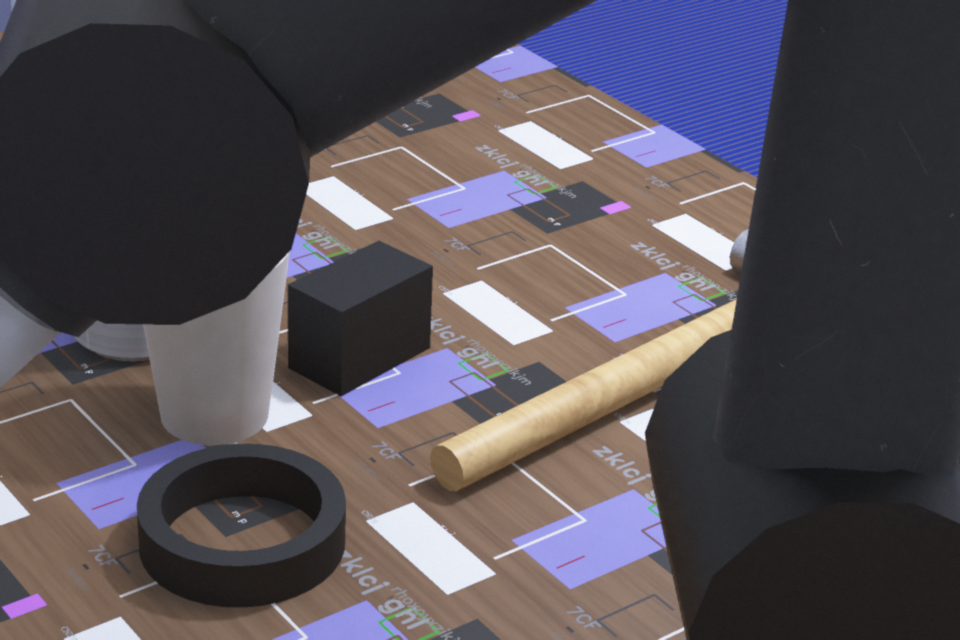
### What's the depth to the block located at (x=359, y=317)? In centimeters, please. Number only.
106.4

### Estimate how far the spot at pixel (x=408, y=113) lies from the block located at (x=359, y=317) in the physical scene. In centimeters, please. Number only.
35.7

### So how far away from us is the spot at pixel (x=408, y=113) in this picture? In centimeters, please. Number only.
139.2

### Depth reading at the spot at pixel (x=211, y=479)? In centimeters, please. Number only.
98.5

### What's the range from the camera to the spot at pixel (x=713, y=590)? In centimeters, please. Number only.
61.9

